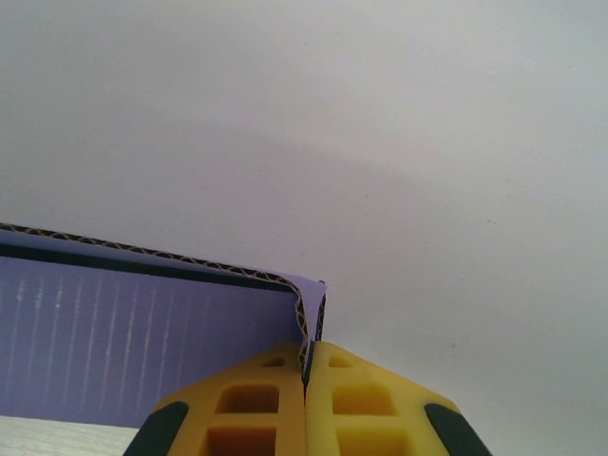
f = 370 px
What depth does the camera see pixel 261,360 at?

0.082 metres

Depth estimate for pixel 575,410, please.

0.210 metres

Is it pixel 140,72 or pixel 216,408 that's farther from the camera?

Pixel 140,72

